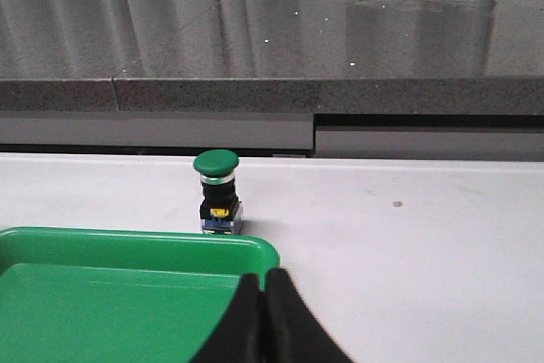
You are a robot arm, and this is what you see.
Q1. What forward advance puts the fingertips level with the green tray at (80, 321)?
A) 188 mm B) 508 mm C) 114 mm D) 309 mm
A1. A

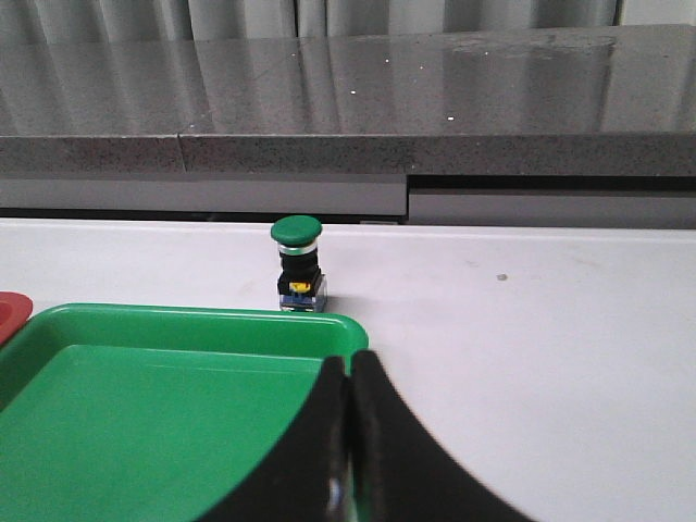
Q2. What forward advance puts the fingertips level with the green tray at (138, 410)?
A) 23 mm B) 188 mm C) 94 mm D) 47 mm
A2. B

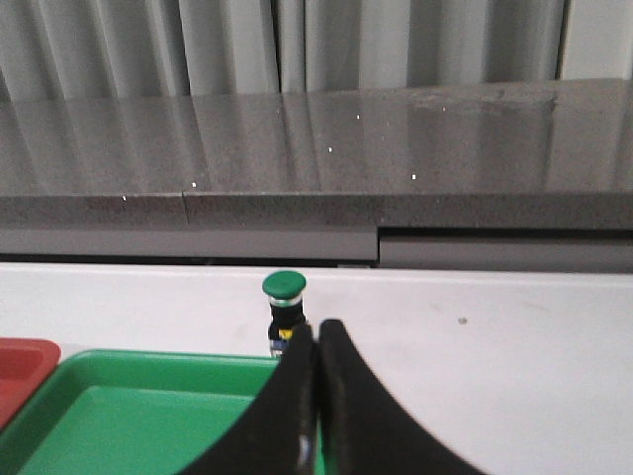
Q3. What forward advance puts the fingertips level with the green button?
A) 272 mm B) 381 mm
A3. A

